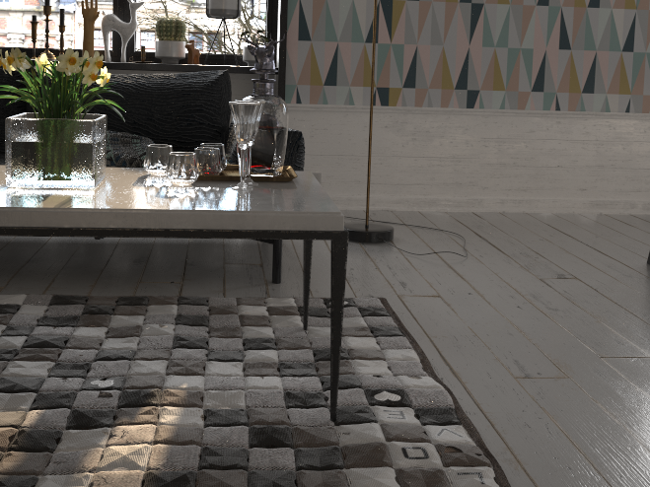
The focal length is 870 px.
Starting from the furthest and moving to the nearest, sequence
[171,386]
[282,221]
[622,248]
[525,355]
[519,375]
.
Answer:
[622,248], [525,355], [519,375], [171,386], [282,221]

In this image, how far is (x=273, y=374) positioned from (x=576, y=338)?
40.9 inches

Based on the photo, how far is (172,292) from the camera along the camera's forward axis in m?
3.17

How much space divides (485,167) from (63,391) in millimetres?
3357

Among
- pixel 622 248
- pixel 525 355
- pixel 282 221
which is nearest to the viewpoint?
pixel 282 221

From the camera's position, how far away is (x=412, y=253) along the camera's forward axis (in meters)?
3.90

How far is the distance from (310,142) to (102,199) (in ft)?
9.62

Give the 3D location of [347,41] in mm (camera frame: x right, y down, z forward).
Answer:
(128, -1126, 4798)

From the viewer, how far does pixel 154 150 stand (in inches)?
95.3

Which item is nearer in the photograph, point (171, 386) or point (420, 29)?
point (171, 386)

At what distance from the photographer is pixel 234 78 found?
5.04 m

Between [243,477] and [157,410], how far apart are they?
39 centimetres

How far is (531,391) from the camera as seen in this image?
7.77ft

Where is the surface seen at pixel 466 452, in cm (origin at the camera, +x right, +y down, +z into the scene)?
(30, 44, 193)

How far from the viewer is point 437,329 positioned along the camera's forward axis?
2850 mm

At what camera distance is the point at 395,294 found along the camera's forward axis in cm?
325

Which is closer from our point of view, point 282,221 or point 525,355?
point 282,221

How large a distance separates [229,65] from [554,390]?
315 centimetres

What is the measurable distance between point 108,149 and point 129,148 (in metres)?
0.09

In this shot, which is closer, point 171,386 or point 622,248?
point 171,386

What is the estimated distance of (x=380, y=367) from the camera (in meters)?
2.44

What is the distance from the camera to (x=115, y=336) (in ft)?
8.63

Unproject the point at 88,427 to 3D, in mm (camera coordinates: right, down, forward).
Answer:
(-529, 407, 2003)
